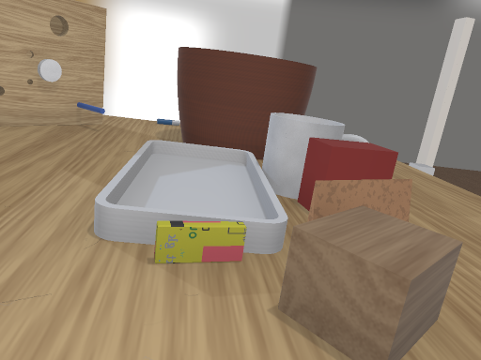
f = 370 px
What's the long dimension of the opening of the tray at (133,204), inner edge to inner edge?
22.8 cm
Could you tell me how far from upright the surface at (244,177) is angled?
89°
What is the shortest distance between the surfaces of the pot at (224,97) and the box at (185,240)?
29.0 cm
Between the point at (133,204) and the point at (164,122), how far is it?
47.4 cm
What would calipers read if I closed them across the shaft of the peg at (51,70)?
3.2 cm
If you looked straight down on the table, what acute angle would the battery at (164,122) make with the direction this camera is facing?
70°
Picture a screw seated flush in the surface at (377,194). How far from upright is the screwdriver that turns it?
79°
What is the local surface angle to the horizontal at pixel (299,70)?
89°
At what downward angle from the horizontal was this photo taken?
15°
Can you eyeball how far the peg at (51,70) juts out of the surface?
0.8 cm
